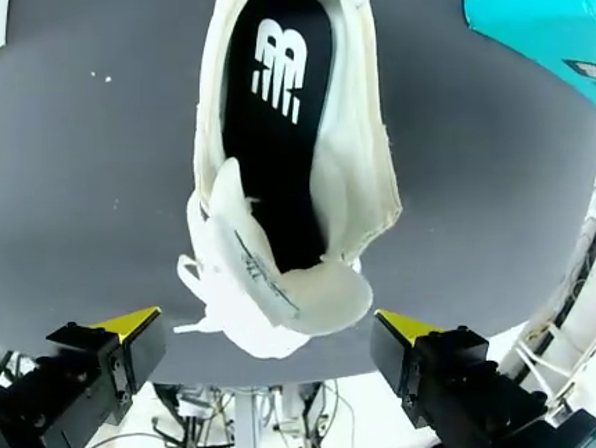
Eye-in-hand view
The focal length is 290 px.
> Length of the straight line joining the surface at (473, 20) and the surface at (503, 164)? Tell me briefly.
Approximately 14.7 centimeters.
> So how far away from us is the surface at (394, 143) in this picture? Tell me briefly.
That's 21.9 centimeters.
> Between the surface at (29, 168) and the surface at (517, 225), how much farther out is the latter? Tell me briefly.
Approximately 11.9 centimeters.
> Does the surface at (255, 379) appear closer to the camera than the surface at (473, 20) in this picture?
nope
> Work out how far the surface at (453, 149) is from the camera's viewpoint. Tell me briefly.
Maybe 23.0 centimeters.
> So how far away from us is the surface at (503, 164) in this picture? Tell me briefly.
I'd say 24.7 centimeters.
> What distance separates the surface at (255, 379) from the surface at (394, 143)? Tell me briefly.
They're about 29.8 centimeters apart.
